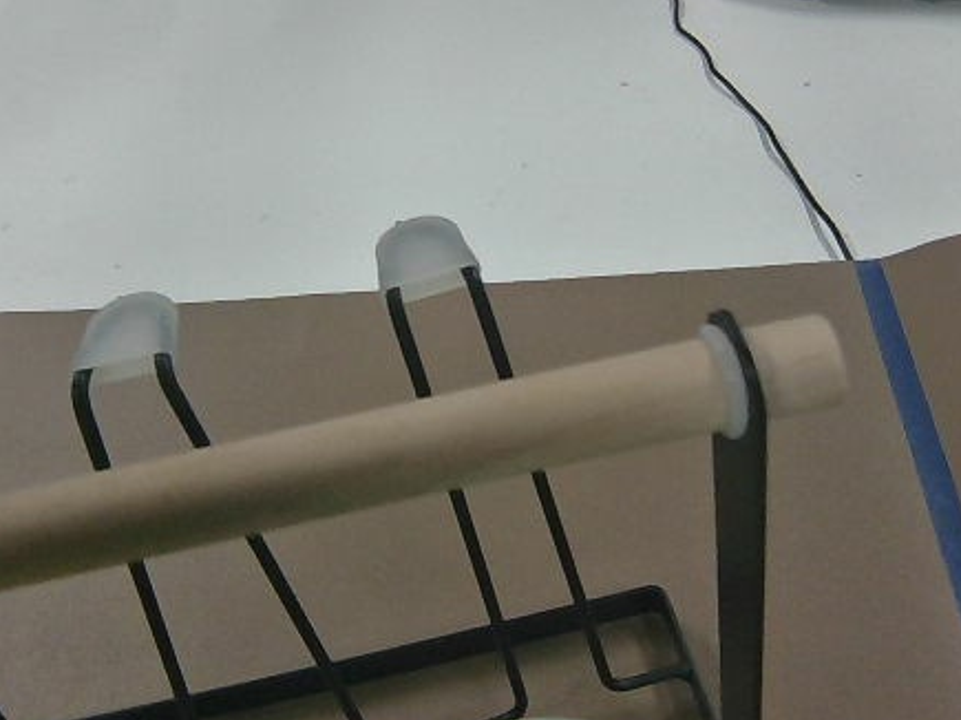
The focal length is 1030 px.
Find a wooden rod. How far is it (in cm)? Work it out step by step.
Location: (555, 418)
Edges: (231, 442), (251, 532)
Size in the image = sqrt((251 - 231)**2 + (532 - 442)**2) = 92 px
Real size ~ 1.4 cm
Distance = focal length * real size / size in the image = 1030 * 1.4 / 92 = 15.7 cm
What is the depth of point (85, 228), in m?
0.70
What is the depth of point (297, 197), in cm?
69.3
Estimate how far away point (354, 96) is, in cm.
78.0
